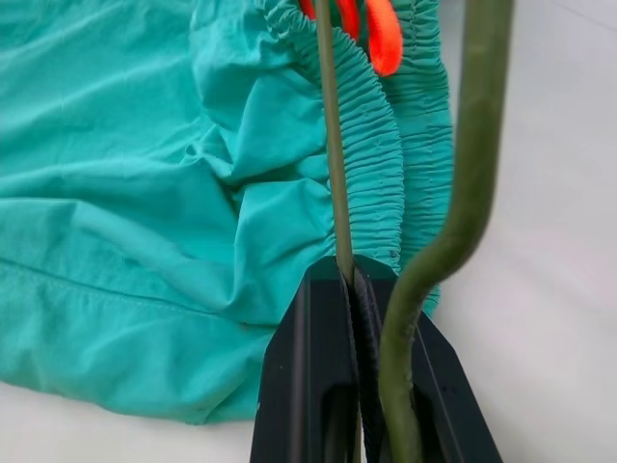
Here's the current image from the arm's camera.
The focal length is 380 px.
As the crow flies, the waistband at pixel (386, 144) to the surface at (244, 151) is 44 millimeters.
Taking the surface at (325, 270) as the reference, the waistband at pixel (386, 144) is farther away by 33 millimeters.
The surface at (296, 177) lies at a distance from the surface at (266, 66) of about 37 millimeters.
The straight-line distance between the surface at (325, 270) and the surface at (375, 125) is 55 millimeters.
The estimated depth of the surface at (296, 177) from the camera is 125 millimeters.
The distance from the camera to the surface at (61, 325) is 129 millimeters.
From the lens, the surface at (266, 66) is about 124 millimeters away.
